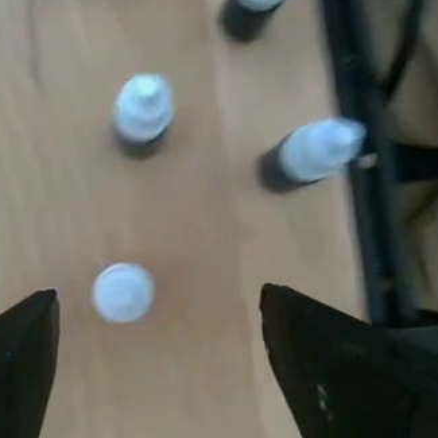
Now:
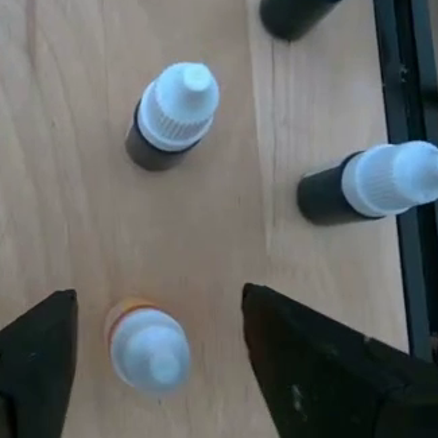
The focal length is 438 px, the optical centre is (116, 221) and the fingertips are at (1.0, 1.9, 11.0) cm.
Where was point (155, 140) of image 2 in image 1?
[128, 136]
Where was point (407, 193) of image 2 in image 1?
[321, 160]
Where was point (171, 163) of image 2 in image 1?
[151, 151]
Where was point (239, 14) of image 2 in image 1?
[202, 26]
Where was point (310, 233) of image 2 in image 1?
[270, 201]
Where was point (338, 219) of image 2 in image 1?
[290, 187]
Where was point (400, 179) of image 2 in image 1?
[315, 150]
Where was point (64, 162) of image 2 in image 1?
[67, 157]
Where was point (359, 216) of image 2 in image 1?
[297, 182]
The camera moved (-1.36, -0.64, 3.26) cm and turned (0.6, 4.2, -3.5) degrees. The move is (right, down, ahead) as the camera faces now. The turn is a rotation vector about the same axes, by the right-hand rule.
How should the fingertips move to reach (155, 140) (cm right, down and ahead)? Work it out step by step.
In image 1: (128, 136)
Lens distortion: small
Corrected for the turn = (128, 136) rotated by (-0.6, -4.2, 3.5) degrees = (101, 141)
Parallax in x = 101 - 155 = -54 px
Pixels from centre = 101 - 116 = -15 px
Depth = (focal length * move right - pixels from centre * move ahead) / parallax = (438 * (-1.36) - (-15) * 3.26) / (-54) = (-595.68 - (-48.9)) / (-54) = -546.78 / (-54) = 10.1 cm
Right of the camera = (x - centre x) * depth / focal length = (155 - 116) * 10.1 / 438 = 0.9 cm
Down from the camera = (y - centre y) * depth / focal length = (140 - 221) * 10.1 / 438 = -1.9 cm
Offset = (right, down, depth) - fingertips = (0.9, -1.9, 10.1) - (1.0, 1.9, 11.0) = (-0.1, -3.8, -0.9) cm
Between the fingers? no
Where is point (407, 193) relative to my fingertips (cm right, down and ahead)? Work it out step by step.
In image 1: (321, 160)
Lens distortion: small
Corrected for the turn = (321, 160) rotated by (-0.6, -4.2, 3.5) degrees = (286, 178)
Parallax in x = 286 - 407 = -121 px
Pixels from centre = 286 - 116 = 170 px
Depth = (focal length * move right - pixels from centre * move ahead) / parallax = (438 * (-1.36) - 170 * 3.26) / (-121) = (-595.68 - 554.2) / (-121) = -1149.88 / (-121) = 9.5 cm
Right of the camera = (x - centre x) * depth / focal length = (407 - 116) * 9.5 / 438 = 6.3 cm
Down from the camera = (y - centre y) * depth / focal length = (193 - 221) * 9.5 / 438 = -0.6 cm
Offset = (right, down, depth) - fingertips = (6.3, -0.6, 9.5) - (1.0, 1.9, 11.0) = (5.3, -2.5, -1.5) cm
Between the fingers? no
